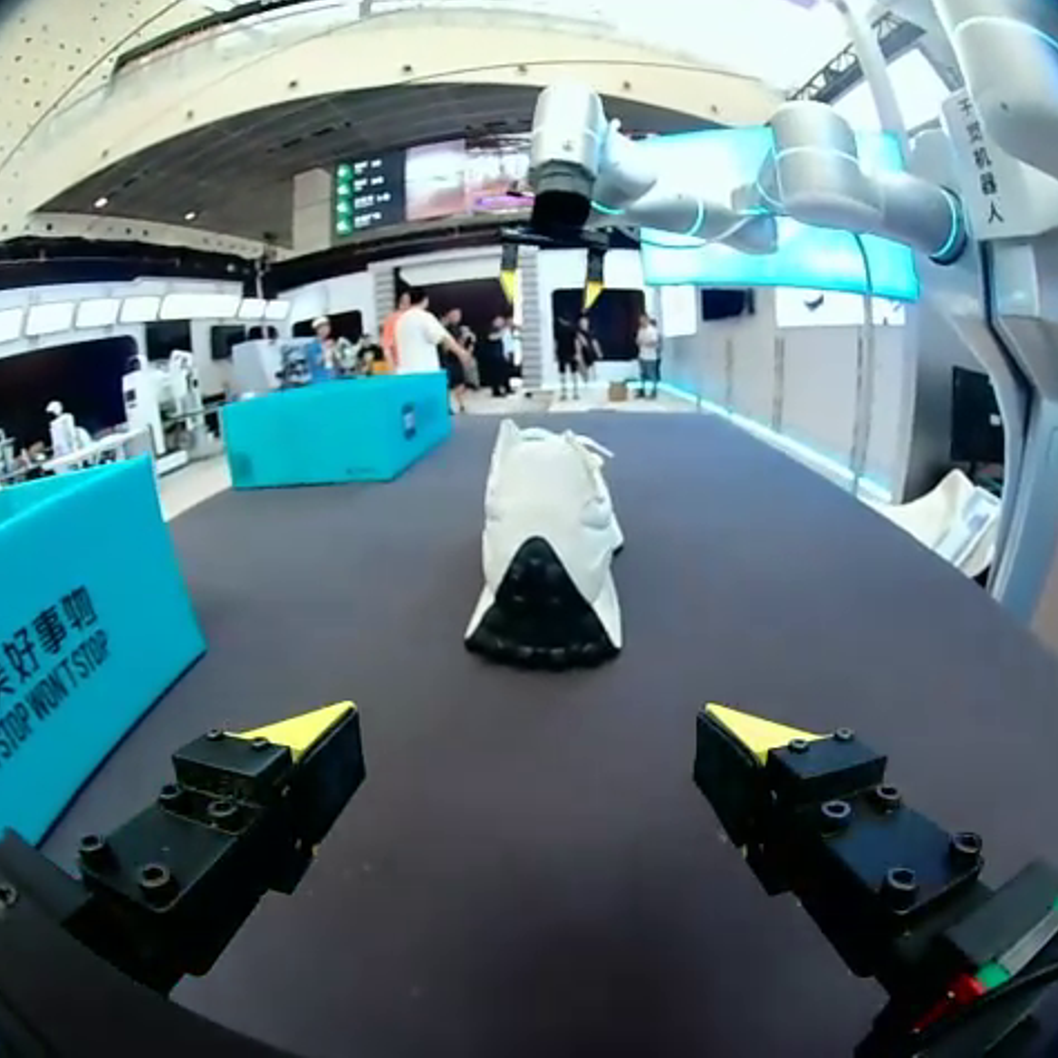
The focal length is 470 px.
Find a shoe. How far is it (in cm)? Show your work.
Pixel: (547, 610)
Edges: (540, 666), (572, 434)
Apparent size = sqrt((572 - 540)^2 + (666 - 434)^2) = 234 px
Real size ≈ 12.9 cm
Distance = focal length * real size / apparent size = 470 * 12.9 / 234 = 25.9 cm
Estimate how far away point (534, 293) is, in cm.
612.5
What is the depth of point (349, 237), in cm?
523.4
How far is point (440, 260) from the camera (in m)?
5.800
